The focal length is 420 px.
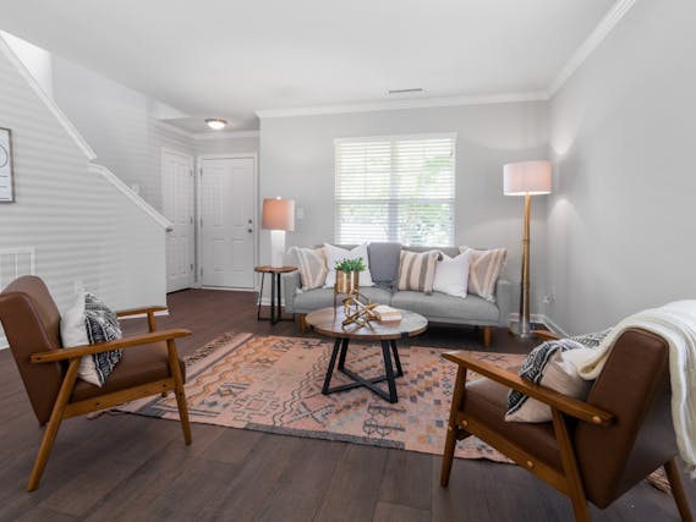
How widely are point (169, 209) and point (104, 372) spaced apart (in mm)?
4695

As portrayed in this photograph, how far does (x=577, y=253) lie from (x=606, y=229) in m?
0.62

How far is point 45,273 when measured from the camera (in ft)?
12.0

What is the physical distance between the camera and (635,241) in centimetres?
262

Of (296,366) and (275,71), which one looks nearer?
(296,366)

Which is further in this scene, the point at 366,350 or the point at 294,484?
the point at 366,350

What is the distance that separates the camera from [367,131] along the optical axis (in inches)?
196

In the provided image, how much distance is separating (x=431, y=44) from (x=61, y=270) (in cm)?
388

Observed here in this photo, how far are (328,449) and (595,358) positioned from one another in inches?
50.4

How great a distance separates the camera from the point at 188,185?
21.1 feet

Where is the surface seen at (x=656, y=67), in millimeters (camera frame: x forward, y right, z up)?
(2380, 1709, 1074)

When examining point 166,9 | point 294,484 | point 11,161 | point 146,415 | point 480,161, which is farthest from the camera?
point 480,161

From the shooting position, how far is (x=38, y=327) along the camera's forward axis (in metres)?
1.61

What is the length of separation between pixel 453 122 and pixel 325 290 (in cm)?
241

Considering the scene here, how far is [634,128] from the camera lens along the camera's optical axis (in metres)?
2.63

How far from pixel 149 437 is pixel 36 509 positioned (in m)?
0.58

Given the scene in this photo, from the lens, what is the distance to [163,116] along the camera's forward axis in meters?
5.56

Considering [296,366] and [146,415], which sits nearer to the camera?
[146,415]

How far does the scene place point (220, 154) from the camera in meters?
6.45

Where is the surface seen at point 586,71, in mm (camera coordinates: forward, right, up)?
(3472, 1941, 1547)

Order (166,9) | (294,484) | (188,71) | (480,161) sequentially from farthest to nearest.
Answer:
(480,161) → (188,71) → (166,9) → (294,484)

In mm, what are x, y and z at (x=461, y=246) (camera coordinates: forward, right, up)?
(4668, 1257, 163)

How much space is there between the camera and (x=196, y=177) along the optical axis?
655 cm
